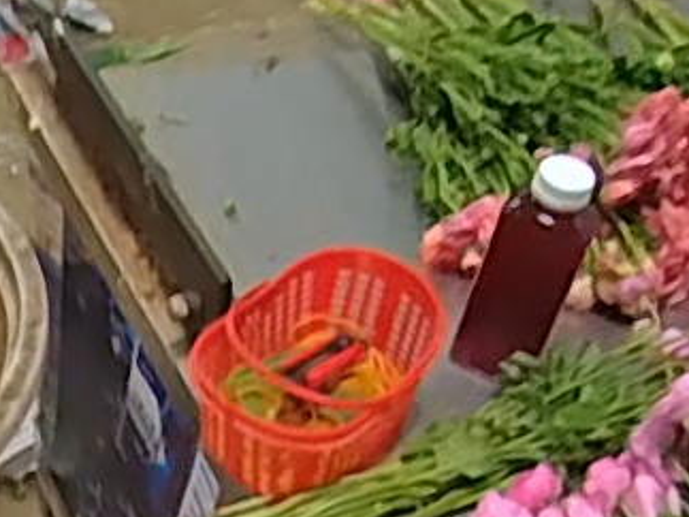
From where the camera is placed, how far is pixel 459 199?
112.2 centimetres

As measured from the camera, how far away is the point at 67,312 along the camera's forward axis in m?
1.397

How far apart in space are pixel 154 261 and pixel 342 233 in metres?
0.181

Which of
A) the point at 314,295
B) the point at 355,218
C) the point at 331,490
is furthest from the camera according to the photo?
the point at 355,218

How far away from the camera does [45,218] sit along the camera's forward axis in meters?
1.326

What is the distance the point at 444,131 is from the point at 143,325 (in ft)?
1.207

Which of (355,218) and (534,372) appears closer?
(534,372)

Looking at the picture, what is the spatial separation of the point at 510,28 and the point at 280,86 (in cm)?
24.1

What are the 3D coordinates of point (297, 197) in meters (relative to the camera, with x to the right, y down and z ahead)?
(-0.046, -0.058, 1.162)

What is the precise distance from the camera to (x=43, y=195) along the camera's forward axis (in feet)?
4.234

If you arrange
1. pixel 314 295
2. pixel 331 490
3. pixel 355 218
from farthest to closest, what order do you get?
pixel 355 218 > pixel 314 295 > pixel 331 490

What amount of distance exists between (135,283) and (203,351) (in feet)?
0.654

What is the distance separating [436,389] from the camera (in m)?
1.025

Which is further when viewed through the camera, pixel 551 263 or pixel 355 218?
pixel 355 218

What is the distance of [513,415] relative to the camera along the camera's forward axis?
2.993 ft

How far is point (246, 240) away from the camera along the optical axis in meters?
1.098

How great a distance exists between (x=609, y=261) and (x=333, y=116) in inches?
13.65

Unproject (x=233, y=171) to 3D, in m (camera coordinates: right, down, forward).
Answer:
(-0.108, -0.084, 1.168)

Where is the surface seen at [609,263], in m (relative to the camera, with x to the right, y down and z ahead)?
(0.229, 0.006, 1.093)

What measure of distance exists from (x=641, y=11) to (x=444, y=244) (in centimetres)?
61.4

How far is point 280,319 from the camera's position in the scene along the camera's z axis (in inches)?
37.58

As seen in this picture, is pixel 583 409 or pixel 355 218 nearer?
pixel 583 409

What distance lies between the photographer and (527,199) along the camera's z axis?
92.9 cm
